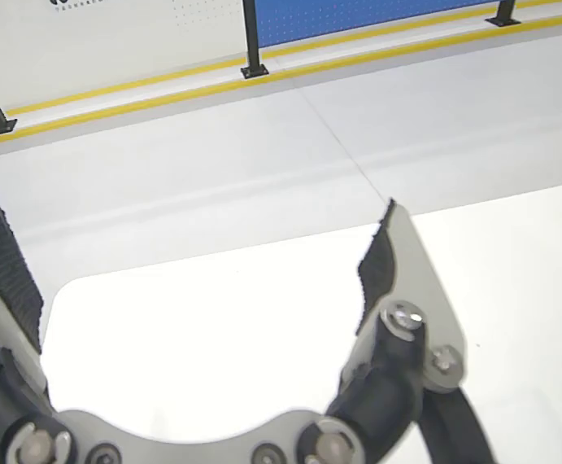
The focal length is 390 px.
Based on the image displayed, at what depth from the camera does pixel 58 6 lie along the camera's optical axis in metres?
1.52

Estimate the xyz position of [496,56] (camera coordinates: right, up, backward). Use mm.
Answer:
(1032, 840, -1975)

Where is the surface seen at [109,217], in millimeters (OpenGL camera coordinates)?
(-642, 48, -1387)

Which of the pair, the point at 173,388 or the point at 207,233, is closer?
the point at 173,388

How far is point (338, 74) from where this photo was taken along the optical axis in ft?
6.38

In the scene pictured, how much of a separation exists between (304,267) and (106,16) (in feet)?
5.85

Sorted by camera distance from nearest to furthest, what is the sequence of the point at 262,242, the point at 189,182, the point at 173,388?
the point at 173,388 < the point at 262,242 < the point at 189,182

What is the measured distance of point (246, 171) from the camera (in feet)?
4.98

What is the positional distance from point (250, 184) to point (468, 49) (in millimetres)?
1393

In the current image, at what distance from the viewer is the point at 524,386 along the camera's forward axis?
0.37m

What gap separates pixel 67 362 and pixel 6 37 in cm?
189.8

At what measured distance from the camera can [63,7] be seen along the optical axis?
1535 millimetres

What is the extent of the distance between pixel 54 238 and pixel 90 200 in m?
0.20

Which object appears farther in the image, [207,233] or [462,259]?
[207,233]

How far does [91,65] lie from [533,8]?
2.45 metres

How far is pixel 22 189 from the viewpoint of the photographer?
1498 millimetres

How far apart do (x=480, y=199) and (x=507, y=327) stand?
1.09 metres

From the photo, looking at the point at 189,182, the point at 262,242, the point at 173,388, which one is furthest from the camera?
the point at 189,182

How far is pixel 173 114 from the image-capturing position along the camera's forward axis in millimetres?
1788

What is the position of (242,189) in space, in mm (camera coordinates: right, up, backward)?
(-141, 158, -1453)

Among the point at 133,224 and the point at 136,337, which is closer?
the point at 136,337

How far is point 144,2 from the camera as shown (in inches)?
64.57

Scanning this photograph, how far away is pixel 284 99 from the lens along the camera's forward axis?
182.4 centimetres
